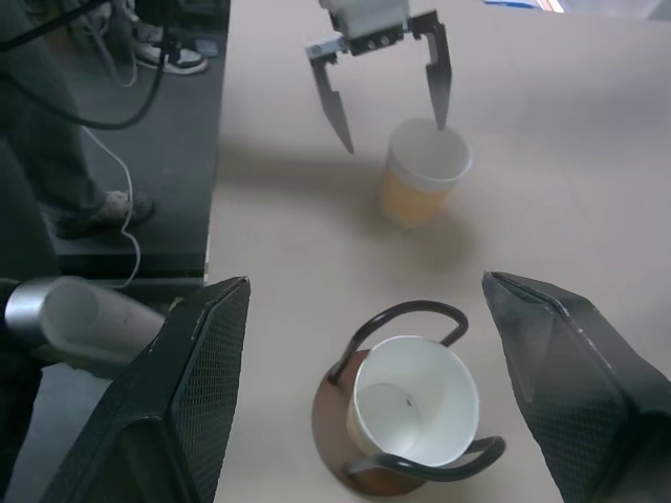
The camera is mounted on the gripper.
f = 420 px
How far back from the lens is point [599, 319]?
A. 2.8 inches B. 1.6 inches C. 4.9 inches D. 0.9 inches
A.
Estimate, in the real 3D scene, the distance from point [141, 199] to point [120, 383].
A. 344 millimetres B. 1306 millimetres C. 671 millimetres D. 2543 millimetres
B.
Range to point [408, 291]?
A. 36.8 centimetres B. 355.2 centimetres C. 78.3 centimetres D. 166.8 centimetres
A.
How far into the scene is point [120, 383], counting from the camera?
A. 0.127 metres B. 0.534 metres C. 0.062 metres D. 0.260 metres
C.
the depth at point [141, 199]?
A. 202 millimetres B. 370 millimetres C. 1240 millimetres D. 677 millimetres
C.
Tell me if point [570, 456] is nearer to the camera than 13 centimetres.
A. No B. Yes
B.
